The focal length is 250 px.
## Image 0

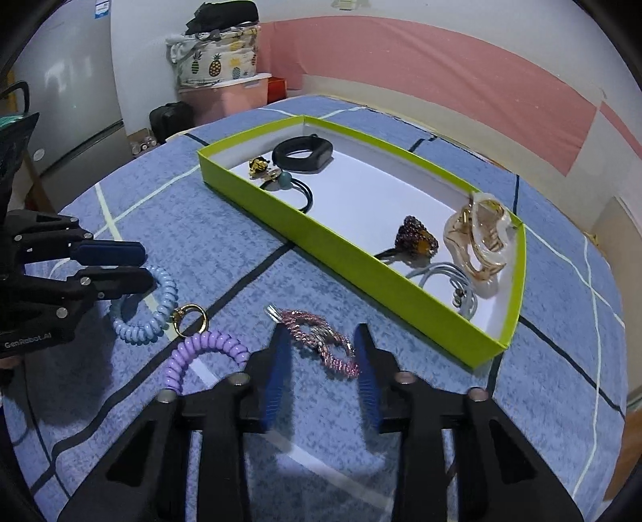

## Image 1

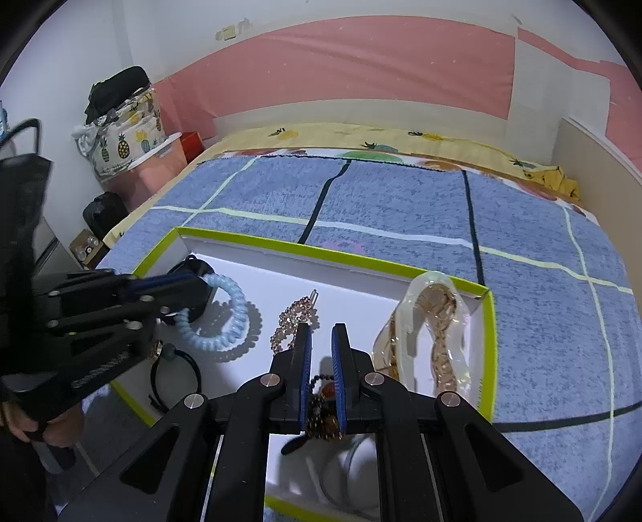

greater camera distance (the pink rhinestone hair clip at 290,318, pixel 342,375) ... the pink rhinestone hair clip at 290,318
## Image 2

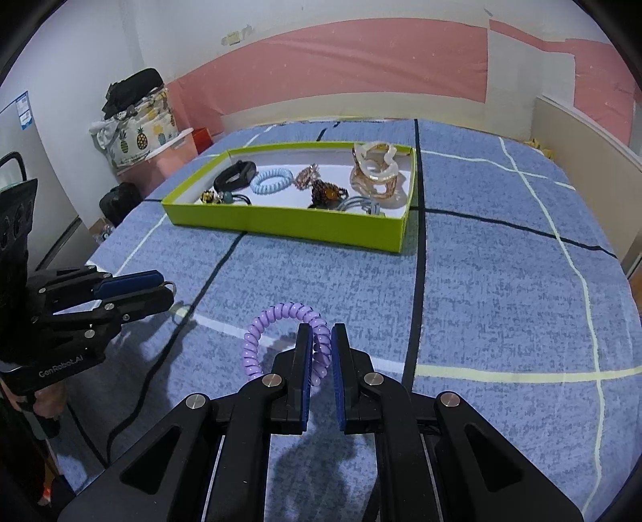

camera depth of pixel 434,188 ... 0.241 m
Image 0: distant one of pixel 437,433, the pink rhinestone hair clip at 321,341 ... the pink rhinestone hair clip at 321,341
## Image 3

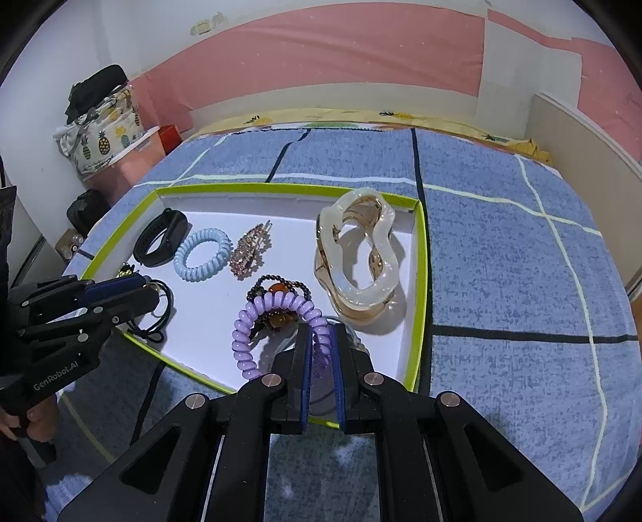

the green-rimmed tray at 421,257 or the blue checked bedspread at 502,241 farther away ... the blue checked bedspread
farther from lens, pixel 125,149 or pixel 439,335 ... pixel 125,149
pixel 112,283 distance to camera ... 0.132 m
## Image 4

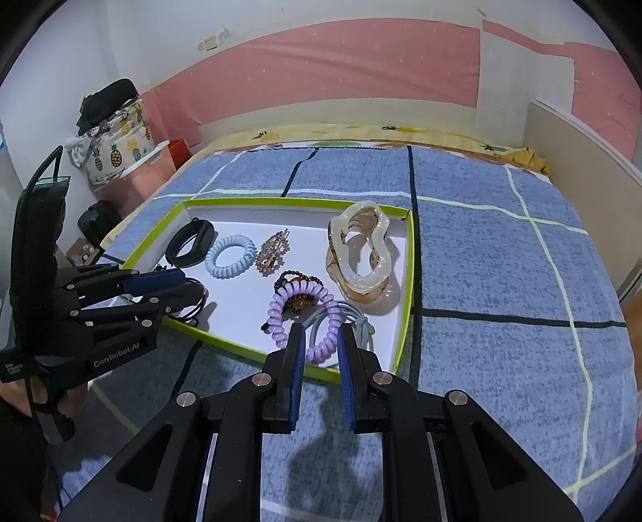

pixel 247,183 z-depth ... 0.333 m
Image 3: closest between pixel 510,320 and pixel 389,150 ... pixel 510,320
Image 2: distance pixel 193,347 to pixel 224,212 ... 0.127 m
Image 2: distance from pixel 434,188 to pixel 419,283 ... 0.138 m
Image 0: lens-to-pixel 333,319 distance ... 0.136 m
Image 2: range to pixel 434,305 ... 0.150 m
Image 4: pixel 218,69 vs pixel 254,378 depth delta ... 0.952 m
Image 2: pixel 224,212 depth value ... 0.218 m
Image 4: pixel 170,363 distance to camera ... 0.164 m
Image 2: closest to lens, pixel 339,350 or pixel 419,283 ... pixel 339,350
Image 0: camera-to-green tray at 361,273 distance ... 0.137 m
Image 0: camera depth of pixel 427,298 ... 0.113 m
